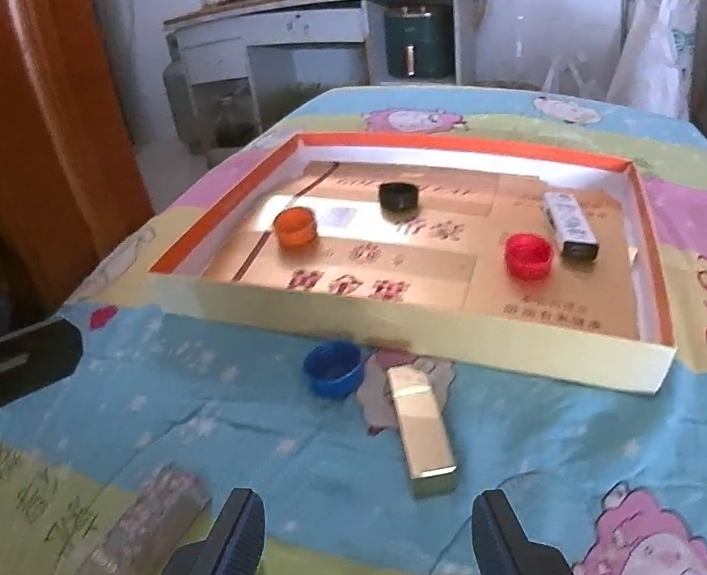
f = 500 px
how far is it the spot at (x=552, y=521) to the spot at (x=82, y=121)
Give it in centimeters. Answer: 41.7 cm
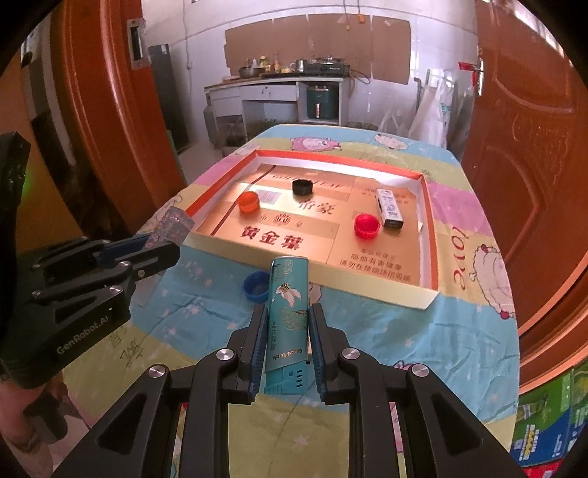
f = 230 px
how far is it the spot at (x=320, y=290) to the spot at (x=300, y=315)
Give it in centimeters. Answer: 9.9 cm
